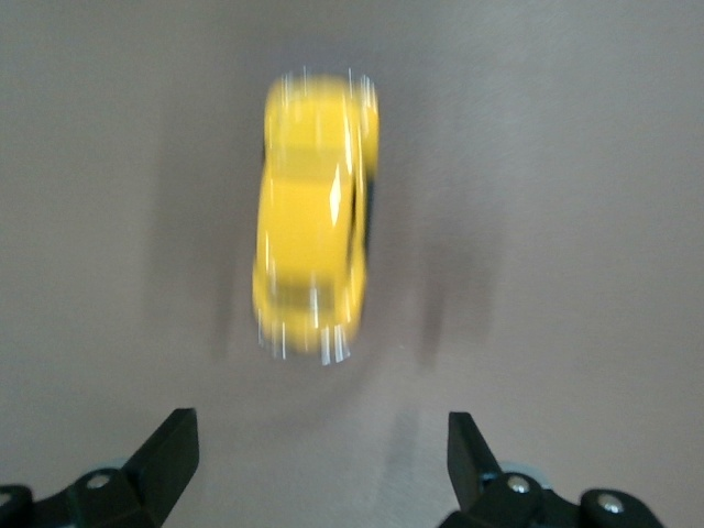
From where the picture was taken, the car at x=315, y=262 is about 14.3 cm away.
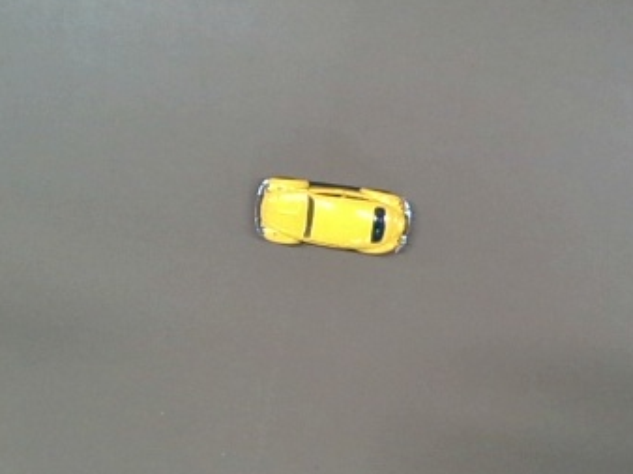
From where the picture was taken, point x=390, y=439 is about 57.2 cm away.
